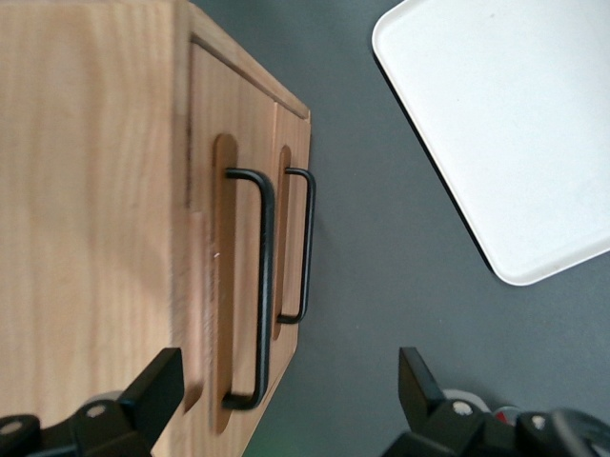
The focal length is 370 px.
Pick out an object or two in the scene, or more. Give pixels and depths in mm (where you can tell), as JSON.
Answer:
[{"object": "long black wire handle", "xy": [265, 286]}, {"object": "cream tray", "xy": [504, 125], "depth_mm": 445}]

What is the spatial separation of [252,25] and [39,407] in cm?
47.4

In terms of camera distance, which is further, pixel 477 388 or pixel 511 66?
pixel 477 388

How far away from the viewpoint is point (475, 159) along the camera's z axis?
45.7 centimetres

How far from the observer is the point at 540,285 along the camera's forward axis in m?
0.464

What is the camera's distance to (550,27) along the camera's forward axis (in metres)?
0.419

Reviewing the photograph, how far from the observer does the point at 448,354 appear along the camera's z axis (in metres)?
0.503

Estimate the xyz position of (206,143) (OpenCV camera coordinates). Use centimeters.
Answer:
(-6.0, -5.0, 21.3)

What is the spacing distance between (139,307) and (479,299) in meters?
0.428

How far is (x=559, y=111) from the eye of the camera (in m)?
0.430

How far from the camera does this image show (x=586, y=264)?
44.9 cm

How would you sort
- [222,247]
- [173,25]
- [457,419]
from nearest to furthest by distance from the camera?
1. [457,419]
2. [173,25]
3. [222,247]

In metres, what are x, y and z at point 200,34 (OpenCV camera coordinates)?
(-0.060, -0.106, 0.200)

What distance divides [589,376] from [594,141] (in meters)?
0.298

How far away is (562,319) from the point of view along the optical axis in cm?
46.5

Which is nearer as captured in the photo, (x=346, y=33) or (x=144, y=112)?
(x=144, y=112)

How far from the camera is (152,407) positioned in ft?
0.375

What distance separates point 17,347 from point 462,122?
0.487 metres
